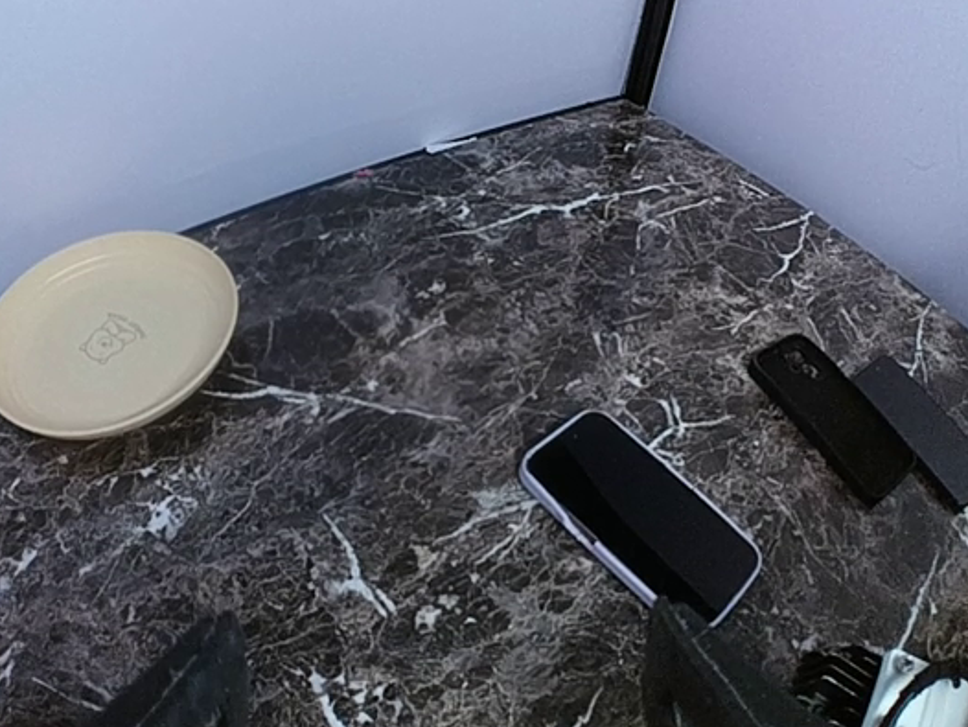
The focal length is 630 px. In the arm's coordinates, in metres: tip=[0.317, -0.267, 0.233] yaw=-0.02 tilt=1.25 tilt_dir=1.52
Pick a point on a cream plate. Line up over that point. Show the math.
Cream plate: pixel (109, 328)
Where the gripper would land: below the image
Error right in the image ≈ -0.225 m
Error up in the image ≈ 0.275 m
Image right, in the arm's axes = (cos(yaw), sin(yaw)) = (cos(-0.02), sin(-0.02)) = (1.000, -0.020)
Image up, in the arm's axes = (-sin(yaw), cos(yaw)) = (0.020, 1.000)
Move = error right * image right + error up * image up = -0.225 * (1.000, -0.020) + 0.275 * (0.020, 1.000) = (-0.220, 0.280) m
New position = tip + move = (0.317, -0.267) + (-0.220, 0.280) = (0.097, 0.013) m
Distance to move = sqrt((-0.220)^2 + 0.280^2) = 0.356 m
Already lined up (within 0.02 m)? 0.356 >= 0.02, so no
